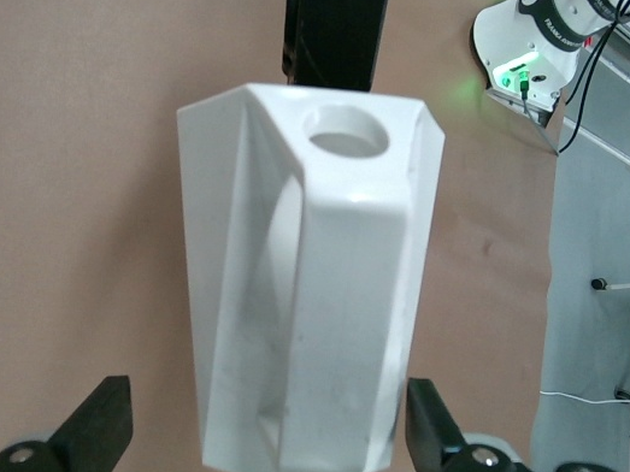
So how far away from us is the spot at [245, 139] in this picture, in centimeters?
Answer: 15.8 cm
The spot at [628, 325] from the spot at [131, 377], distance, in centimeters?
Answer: 236.8 cm
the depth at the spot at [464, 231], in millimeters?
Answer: 754 mm
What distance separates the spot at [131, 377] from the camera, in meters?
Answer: 0.492 m
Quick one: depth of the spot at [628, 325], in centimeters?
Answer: 218.6 cm
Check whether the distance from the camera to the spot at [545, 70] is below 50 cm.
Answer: no
